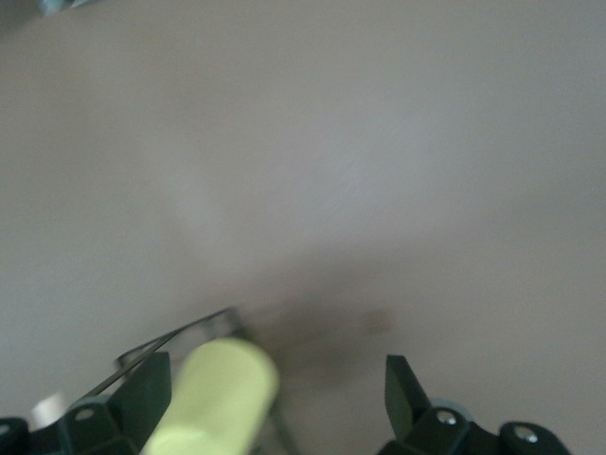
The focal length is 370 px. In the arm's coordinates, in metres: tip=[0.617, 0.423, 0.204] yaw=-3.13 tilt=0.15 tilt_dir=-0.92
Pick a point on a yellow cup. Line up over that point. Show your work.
Yellow cup: pixel (218, 398)
Going straight down, the gripper lands at: (311, 288)
Error right in the picture ~ -0.052 m
Error up in the picture ~ -0.047 m
Picture right, in the arm's axes = (cos(yaw), sin(yaw)) = (cos(-3.13), sin(-3.13)) = (-1.000, -0.012)
Picture up, in the arm's axes = (-sin(yaw), cos(yaw)) = (0.012, -1.000)
Move = error right * picture right + error up * picture up = -0.052 * (-1.000, -0.012) + (-0.047) * (0.012, -1.000) = (0.051, 0.048) m
New position = tip + move = (0.617, 0.423) + (0.051, 0.048) = (0.668, 0.471) m
Distance to move = sqrt(0.051**2 + 0.048**2) = 0.070 m
Already lined up (within 0.02 m)? 0.070 >= 0.02, so no
